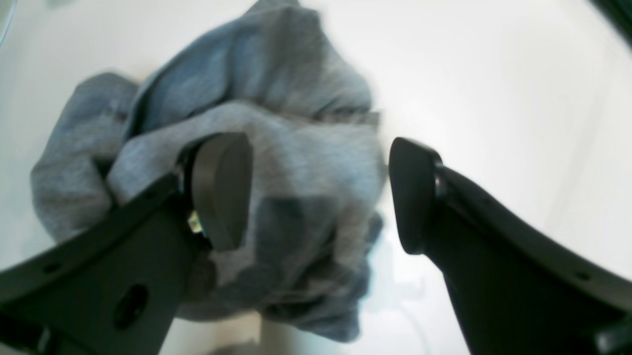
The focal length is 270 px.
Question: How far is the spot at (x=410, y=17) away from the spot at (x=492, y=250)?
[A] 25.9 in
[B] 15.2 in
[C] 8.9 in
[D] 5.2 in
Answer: [C]

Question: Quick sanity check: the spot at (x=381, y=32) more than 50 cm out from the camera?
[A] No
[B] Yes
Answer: [A]

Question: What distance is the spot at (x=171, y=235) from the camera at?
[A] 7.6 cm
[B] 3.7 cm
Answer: [A]

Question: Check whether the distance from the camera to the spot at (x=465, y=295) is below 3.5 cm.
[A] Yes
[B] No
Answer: [B]

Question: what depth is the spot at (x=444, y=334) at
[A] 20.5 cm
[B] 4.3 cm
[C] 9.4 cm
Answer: [A]

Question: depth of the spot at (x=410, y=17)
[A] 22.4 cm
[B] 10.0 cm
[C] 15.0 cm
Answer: [A]

